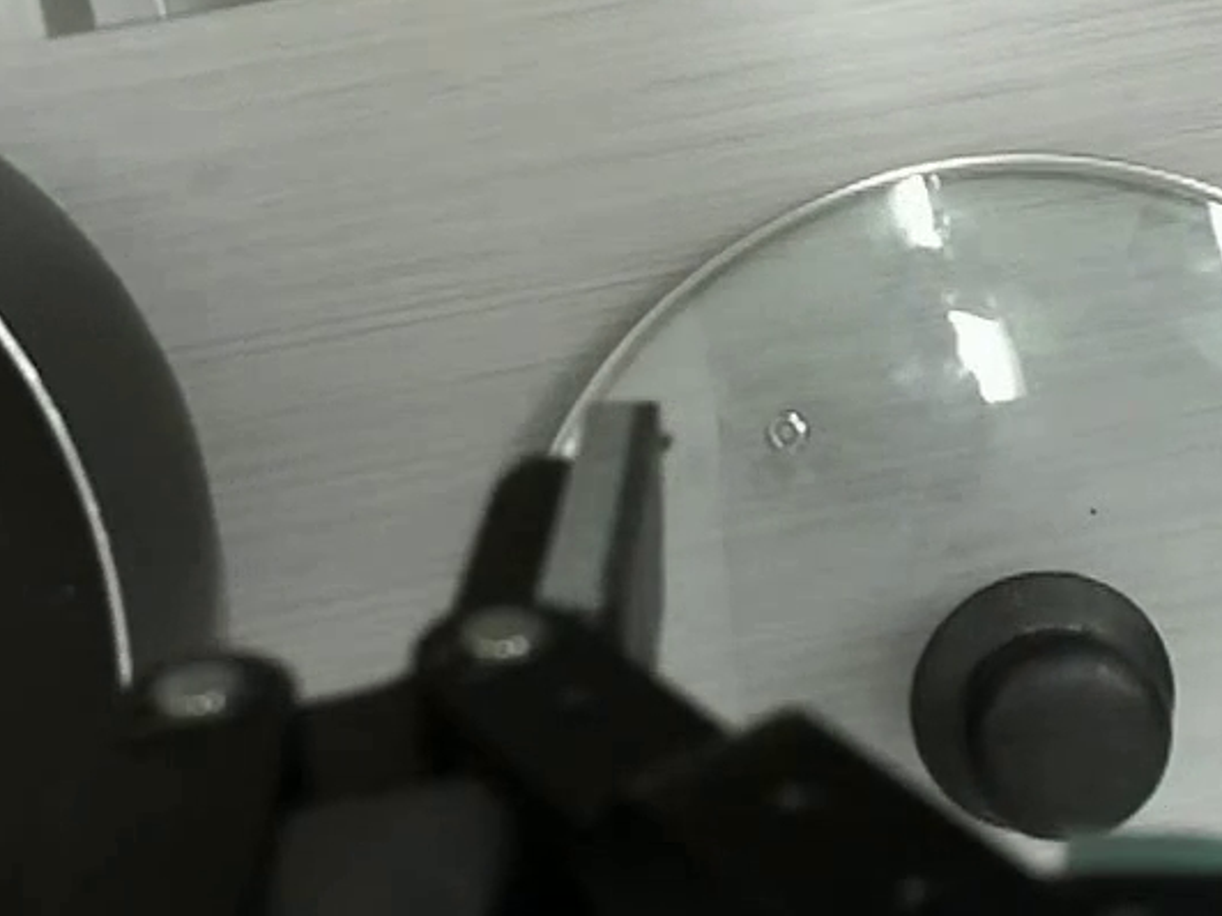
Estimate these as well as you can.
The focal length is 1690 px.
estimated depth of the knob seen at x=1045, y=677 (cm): 34.9
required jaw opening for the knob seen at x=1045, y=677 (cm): 5.7
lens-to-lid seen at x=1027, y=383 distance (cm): 40.1
